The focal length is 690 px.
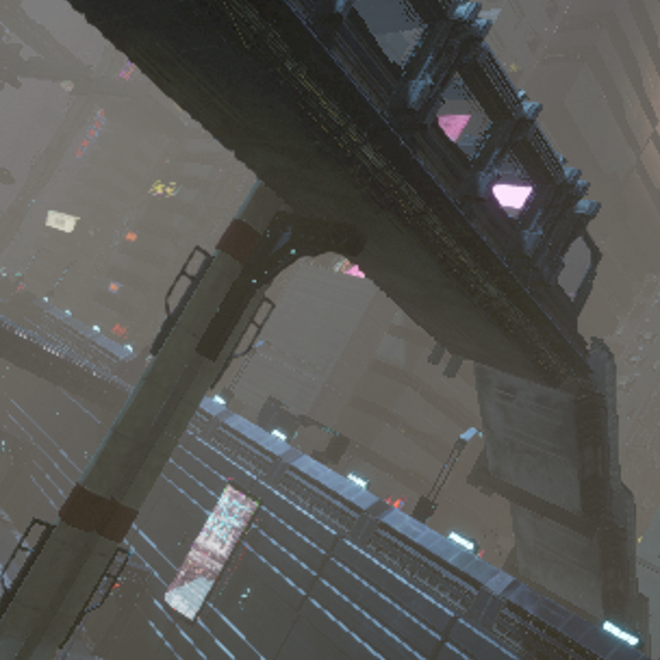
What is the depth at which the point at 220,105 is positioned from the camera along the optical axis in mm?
15885

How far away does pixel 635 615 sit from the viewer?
32.9 metres

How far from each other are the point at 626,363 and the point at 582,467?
6343 centimetres

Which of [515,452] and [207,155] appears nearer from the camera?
[515,452]

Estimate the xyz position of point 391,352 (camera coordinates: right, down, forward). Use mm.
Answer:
(4075, 1663, 51384)

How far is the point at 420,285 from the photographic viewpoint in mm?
21092

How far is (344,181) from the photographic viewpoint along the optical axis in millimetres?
16511

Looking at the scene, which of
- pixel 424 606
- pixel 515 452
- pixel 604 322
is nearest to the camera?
pixel 424 606

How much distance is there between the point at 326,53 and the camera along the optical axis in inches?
528

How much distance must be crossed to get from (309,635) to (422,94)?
2207 centimetres

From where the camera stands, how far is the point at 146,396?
19.5 metres

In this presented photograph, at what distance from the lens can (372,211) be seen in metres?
17.4

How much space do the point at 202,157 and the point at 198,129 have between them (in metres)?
5.45

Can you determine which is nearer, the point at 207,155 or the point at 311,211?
the point at 311,211

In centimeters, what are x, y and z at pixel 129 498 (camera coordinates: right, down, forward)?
(-603, 499, 1989)

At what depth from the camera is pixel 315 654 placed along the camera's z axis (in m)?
27.8

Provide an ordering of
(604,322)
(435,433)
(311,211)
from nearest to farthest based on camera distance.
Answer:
(311,211) < (435,433) < (604,322)

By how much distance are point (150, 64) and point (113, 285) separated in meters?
58.7

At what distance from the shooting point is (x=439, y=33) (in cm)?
1568

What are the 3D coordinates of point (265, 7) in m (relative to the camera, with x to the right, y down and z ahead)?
(-1.25, -5.88, 12.70)

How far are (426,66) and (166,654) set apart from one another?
93.0 ft

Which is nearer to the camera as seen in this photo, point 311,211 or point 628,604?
point 311,211

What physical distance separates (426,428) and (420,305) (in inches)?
1196
